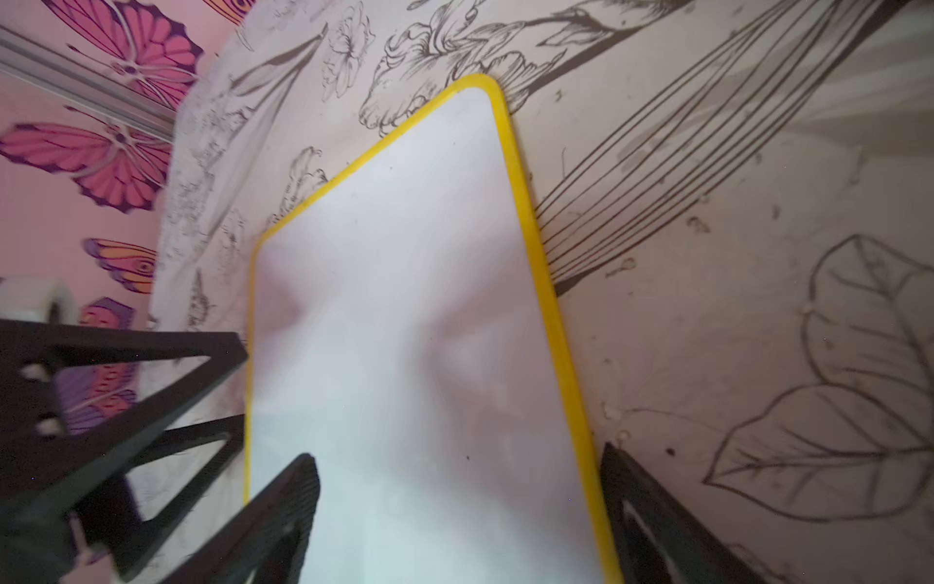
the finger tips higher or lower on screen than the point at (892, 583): higher
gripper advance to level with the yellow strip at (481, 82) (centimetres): 11.1
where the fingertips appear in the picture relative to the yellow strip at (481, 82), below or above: below
